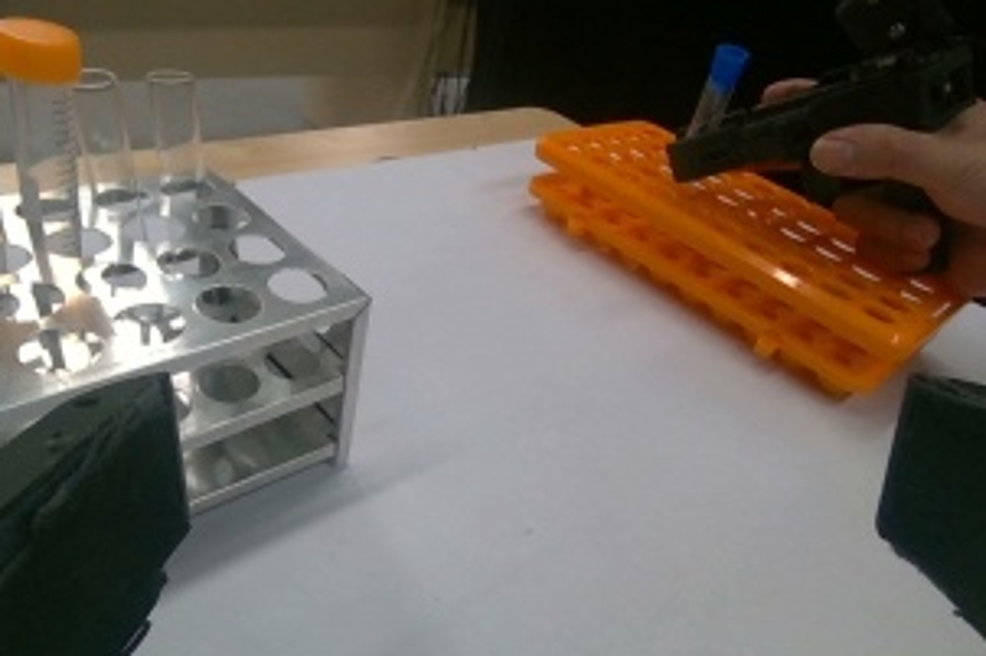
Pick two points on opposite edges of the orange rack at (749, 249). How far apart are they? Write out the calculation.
Actual size ≈ 24.2 cm
Opposite edges: (560, 134), (910, 356)
Size in the image = sqrt((910 - 560)^2 + (356 - 134)^2) = 414 px
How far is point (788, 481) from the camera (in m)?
0.311
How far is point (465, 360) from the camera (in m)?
0.331
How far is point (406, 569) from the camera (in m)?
0.235
